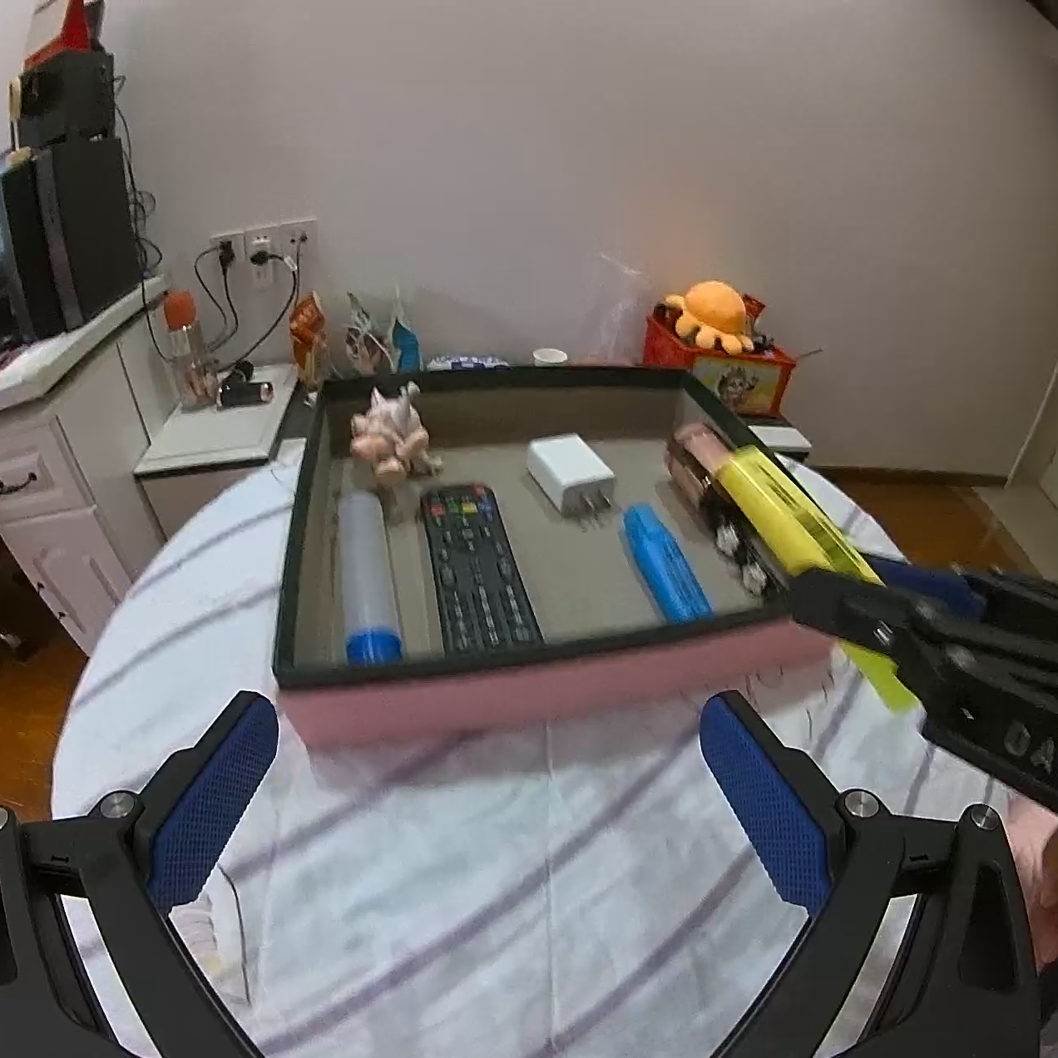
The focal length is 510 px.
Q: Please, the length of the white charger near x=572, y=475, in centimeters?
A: 6.2 cm
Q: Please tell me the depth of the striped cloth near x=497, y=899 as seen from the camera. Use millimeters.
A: 159 mm
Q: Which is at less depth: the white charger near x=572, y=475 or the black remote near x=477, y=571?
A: the black remote
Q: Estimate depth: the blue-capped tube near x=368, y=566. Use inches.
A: 9.7 in
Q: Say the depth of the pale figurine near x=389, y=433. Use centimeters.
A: 29.6 cm
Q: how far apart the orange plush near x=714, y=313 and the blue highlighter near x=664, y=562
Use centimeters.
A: 93.5 cm
